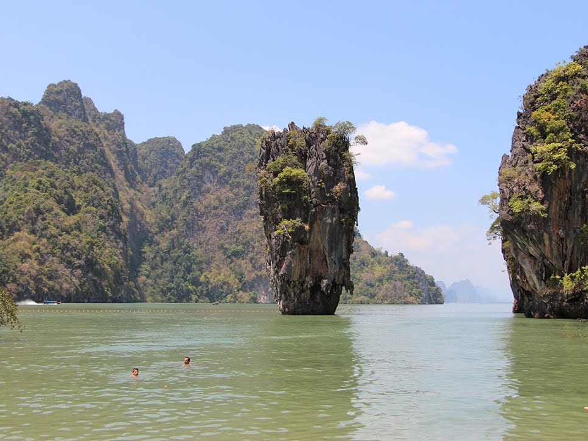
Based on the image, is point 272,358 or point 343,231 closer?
point 272,358

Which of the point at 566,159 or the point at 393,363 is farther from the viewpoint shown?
the point at 566,159

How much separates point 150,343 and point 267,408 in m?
17.6

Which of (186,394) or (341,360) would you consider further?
(341,360)

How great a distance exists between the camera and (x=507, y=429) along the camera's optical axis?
1177 centimetres

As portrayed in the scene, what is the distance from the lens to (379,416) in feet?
42.2

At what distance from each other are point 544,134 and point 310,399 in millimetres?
36103

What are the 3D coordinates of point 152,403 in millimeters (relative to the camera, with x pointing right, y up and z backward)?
(-2911, -3765, -14025)

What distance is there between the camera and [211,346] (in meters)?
28.1

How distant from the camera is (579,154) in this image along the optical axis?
43.2m

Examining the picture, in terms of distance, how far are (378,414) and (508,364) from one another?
971cm

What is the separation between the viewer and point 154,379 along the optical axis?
1790 centimetres

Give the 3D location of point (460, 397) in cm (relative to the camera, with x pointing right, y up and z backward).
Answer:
(368, -390, -1519)

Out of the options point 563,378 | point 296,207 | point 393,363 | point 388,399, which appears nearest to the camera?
point 388,399

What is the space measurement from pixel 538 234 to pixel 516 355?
73.8ft

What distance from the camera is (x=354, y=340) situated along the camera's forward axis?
31.5m

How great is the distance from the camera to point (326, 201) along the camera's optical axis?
55.9 metres

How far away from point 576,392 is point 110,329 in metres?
29.7

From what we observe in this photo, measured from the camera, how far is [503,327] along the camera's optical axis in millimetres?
41333

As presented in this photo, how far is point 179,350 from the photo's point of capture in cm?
2640

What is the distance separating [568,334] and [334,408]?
22190mm

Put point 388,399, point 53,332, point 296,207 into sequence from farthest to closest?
point 296,207 → point 53,332 → point 388,399

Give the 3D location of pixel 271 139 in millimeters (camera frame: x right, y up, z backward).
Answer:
(-1966, 6932, -58538)
